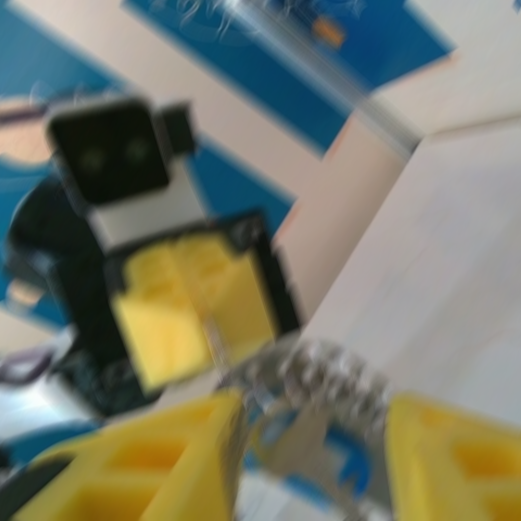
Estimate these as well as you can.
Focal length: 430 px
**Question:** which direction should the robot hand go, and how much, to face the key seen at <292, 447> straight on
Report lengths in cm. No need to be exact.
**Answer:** left by 1 and down by 4

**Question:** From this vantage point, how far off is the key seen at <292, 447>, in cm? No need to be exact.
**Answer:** 13

